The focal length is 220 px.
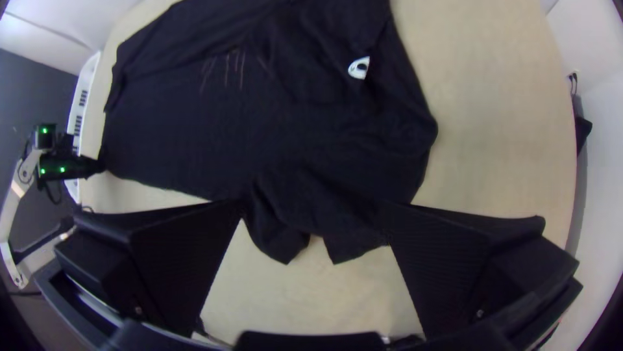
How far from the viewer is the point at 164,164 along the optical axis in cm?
30.7

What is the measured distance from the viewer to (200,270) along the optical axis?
0.216ft

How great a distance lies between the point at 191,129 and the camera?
29.7 cm

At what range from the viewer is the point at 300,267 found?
0.237 metres

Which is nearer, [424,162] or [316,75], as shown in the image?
[424,162]

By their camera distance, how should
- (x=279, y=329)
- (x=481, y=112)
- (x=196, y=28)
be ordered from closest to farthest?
(x=481, y=112) → (x=279, y=329) → (x=196, y=28)

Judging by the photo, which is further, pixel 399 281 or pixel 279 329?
pixel 279 329

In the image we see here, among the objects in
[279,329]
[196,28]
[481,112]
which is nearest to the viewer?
[481,112]

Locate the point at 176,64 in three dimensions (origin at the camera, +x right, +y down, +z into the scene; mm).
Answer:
(-240, -149, 321)

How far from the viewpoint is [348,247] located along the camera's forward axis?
0.217 meters

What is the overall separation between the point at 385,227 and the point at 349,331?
0.225 meters

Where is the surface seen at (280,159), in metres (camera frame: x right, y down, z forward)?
(-0.036, 0.012, 0.252)

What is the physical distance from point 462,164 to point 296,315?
274mm

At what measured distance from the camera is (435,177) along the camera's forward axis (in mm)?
212

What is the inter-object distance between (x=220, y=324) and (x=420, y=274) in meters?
0.362

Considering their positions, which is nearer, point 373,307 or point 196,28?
point 373,307

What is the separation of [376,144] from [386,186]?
45 millimetres

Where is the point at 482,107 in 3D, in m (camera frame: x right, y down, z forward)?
(0.199, -0.049, 0.202)

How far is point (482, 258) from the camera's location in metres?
0.040

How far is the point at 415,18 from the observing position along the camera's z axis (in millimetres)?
229

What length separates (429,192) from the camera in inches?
8.34

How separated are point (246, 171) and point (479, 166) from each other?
0.909 ft

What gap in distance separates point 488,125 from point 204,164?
0.369 metres
